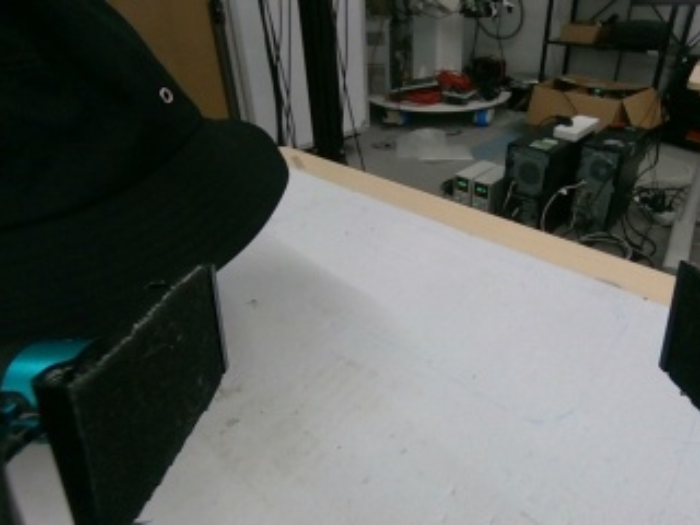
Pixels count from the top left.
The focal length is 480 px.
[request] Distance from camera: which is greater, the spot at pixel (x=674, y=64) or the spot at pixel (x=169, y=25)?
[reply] the spot at pixel (x=674, y=64)
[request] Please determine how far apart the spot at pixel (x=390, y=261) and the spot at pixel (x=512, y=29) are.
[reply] 3.27 meters
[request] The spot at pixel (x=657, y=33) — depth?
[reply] 2.48 meters
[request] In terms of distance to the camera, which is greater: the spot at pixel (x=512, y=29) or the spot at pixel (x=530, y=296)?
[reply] the spot at pixel (x=512, y=29)
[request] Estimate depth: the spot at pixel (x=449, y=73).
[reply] 2.94 meters
